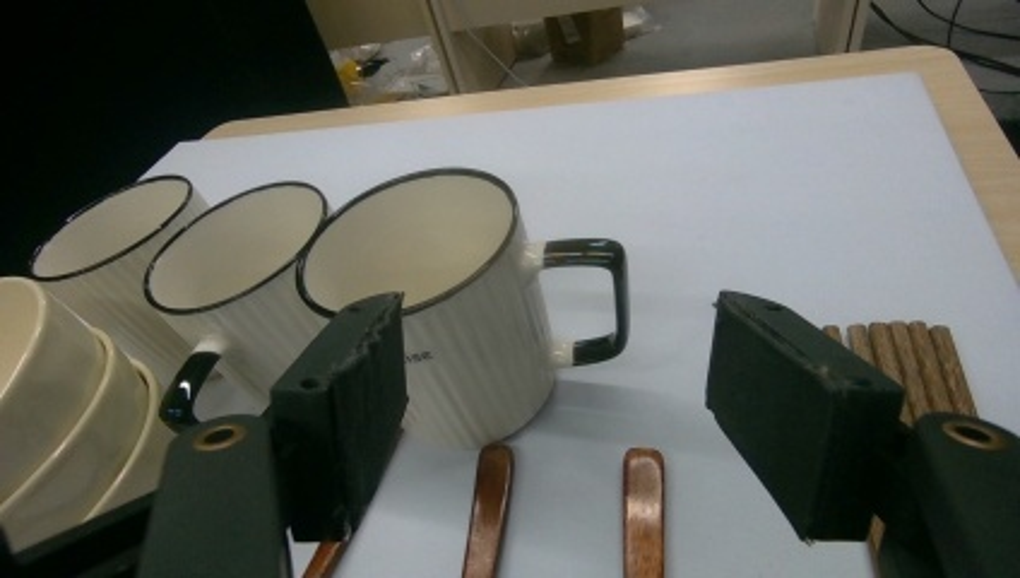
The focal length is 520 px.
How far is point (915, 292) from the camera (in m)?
0.239
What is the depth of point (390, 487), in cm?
23.5
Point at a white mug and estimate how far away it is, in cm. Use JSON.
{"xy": [427, 239], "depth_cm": 25.0}
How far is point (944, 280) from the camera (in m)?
0.240
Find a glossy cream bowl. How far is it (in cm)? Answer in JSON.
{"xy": [58, 494], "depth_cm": 17.6}
